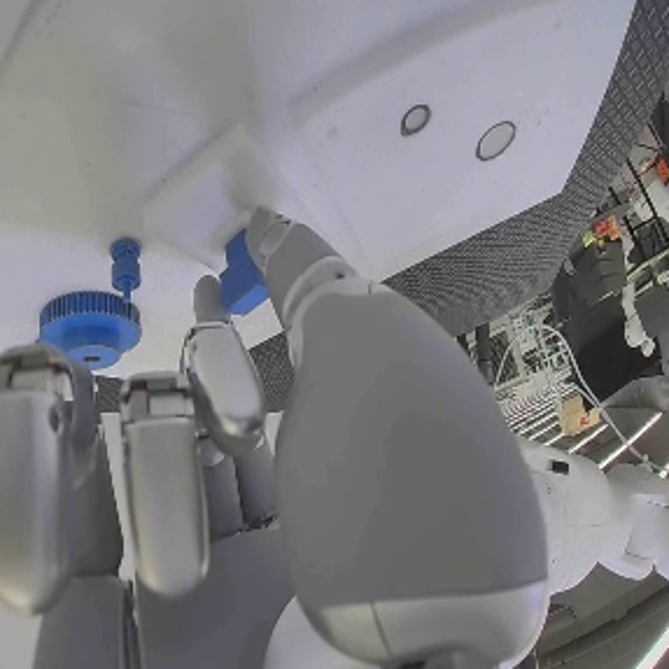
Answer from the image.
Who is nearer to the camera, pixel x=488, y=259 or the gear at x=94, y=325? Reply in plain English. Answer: Depth-wise, of pixel x=488, y=259 and the gear at x=94, y=325, the nearer is the gear at x=94, y=325.
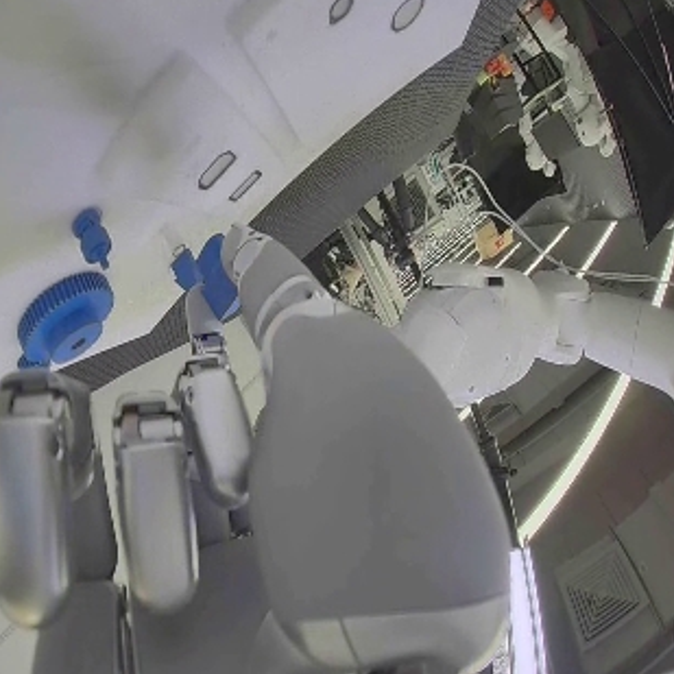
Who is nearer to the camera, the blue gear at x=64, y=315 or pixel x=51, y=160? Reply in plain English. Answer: Depth-wise, of the blue gear at x=64, y=315 and pixel x=51, y=160, the nearer is pixel x=51, y=160.
